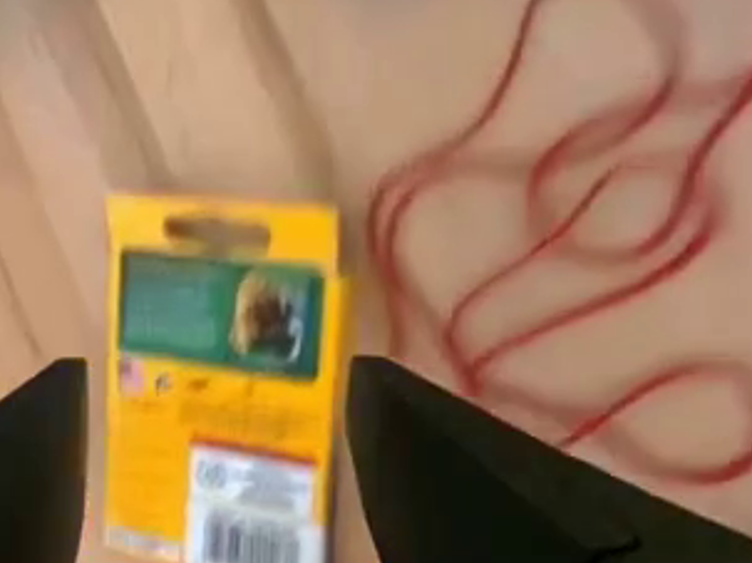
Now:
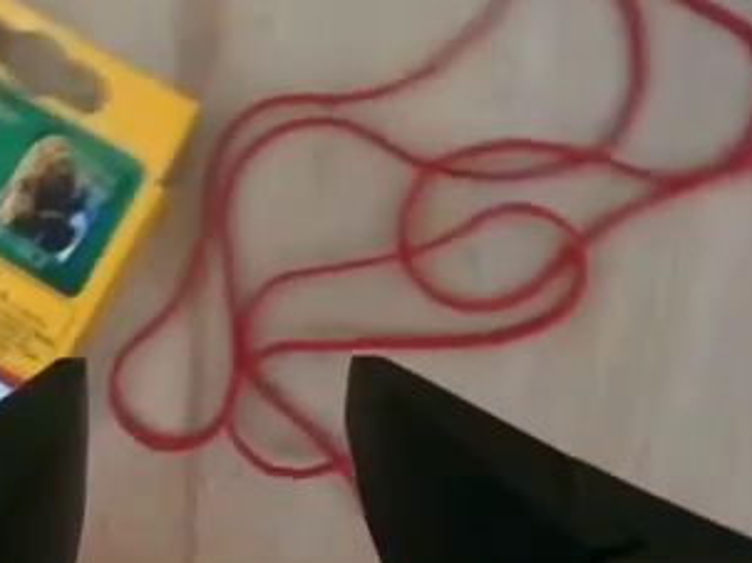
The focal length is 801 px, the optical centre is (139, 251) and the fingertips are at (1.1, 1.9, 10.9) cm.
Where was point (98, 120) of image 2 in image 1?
[274, 249]
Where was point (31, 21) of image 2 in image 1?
[201, 204]
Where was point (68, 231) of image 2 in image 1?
[290, 336]
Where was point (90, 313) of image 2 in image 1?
[333, 387]
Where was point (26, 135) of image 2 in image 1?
[231, 281]
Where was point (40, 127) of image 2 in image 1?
[239, 271]
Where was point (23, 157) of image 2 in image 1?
[237, 297]
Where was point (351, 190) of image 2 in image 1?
[484, 213]
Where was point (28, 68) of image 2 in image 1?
[213, 235]
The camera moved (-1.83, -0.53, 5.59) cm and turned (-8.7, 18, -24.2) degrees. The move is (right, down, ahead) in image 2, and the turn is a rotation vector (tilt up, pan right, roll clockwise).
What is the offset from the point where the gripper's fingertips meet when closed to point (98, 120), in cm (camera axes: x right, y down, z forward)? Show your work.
Same point in image 1: (274, 249)
Lens distortion: small
With the camera's turn undone = (274, 249) rotated by (8.7, -18, 24.2) degrees = (42, 132)
Parallax in x = 42 − 98 = -56 px
Pixels from centre = 42 − 139 = -97 px
Depth = (focal length × move right − pixels from centre × move ahead) / parallax = (801 × (-1.83) − (-97) × 5.59) / (-56) = (-1465.83 − (-542.23)) / (-56) = -923.6 / (-56) = 16.5 cm
Right of the camera = (x − centre x) × depth / focal length = (98 − 139) × 16.5 / 801 = -0.8 cm
Down from the camera = (y − centre y) × depth / focal length = (120 − 251) × 16.5 / 801 = -2.7 cm
From the fingertips = (right, down, depth) − fingertips = (-0.8, -2.7, 16.5) − (1.1, 1.9, 10.9) = (-1.9, -4.6, 5.6) cm
Is that point where the fingertips would close? no
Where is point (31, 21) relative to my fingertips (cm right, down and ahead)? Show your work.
Same point in image 1: (201, 204)
Lens distortion: small
With the camera's turn undone = (201, 204) rotated by (8.7, -18, 24.2) degrees = (-7, 57)
Parallax in x = -7 − 31 = -38 px
Pixels from centre = -7 − 139 = -146 px
Depth = (focal length × move right − pixels from centre × move ahead) / parallax = (801 × (-1.83) − (-146) × 5.59) / (-38) = (-1465.83 − (-816.14)) / (-38) = -649.69 / (-38) = 17.1 cm
Right of the camera = (x − centre x) × depth / focal length = (31 − 139) × 17.1 / 801 = -2.3 cm
Down from the camera = (y − centre y) × depth / focal length = (21 − 251) × 17.1 / 801 = -4.9 cm
From the fingertips = (right, down, depth) − fingertips = (-2.3, -4.9, 17.1) − (1.1, 1.9, 10.9) = (-3.4, -6.8, 6.2) cm
Is that point where the fingertips would close? no
